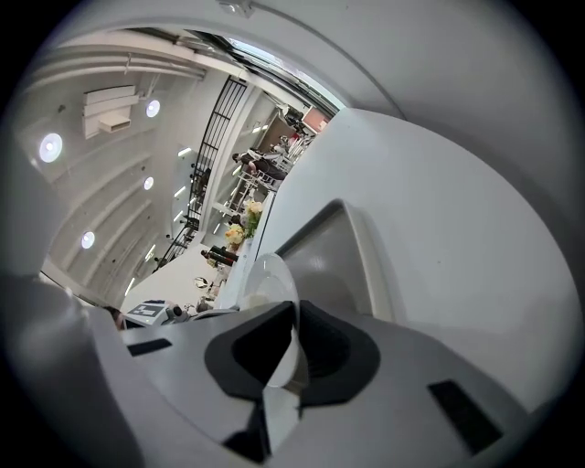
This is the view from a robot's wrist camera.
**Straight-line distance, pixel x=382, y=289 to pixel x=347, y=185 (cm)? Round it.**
19 centimeters

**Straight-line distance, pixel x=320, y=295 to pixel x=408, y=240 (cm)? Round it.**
12 centimeters

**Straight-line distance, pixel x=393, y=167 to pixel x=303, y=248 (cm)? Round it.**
19 centimeters

